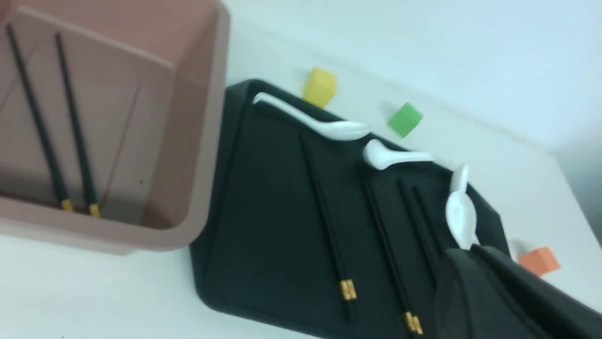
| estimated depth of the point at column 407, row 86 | 0.742 m |
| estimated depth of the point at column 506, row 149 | 0.842 m |
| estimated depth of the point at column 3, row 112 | 0.355 m |
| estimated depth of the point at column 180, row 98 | 0.436 m |
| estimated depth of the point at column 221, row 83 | 0.381 m |
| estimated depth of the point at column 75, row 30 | 0.440 m |
